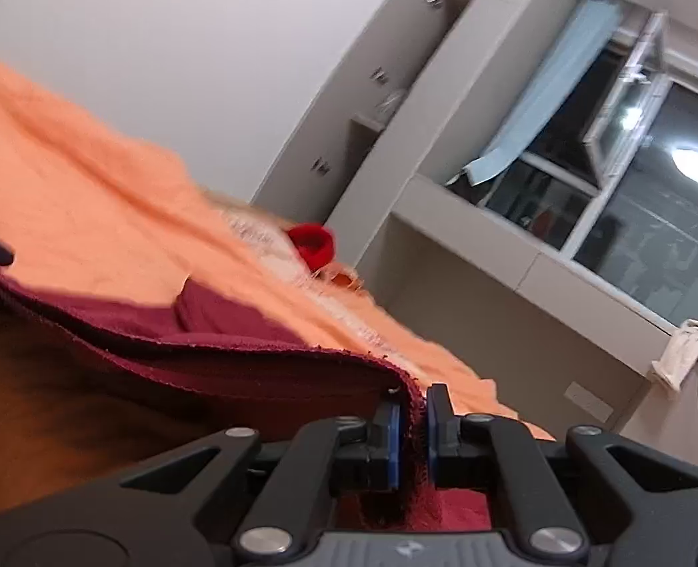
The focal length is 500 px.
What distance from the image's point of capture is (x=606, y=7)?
222.8cm

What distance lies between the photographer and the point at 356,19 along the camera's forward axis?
2.141m

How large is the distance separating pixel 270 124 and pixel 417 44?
37.68 inches

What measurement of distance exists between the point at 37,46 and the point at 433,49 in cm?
204.6

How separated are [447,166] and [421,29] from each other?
0.816 m

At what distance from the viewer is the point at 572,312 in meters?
1.743

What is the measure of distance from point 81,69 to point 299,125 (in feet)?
3.587

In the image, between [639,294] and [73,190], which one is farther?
[639,294]

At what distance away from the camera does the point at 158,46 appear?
5.329ft

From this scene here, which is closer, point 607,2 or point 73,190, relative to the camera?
point 73,190

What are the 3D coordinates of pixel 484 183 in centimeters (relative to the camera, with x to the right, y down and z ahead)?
(63.0, -47.3, 224.7)

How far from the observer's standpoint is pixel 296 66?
2.092 metres

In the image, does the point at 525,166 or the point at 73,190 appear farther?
the point at 525,166

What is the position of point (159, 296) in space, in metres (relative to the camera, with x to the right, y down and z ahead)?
(-0.215, 0.015, 0.534)

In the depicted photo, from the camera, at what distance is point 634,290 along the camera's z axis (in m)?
2.335

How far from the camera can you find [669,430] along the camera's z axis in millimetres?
1460

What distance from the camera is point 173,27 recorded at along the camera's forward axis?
1.614 metres
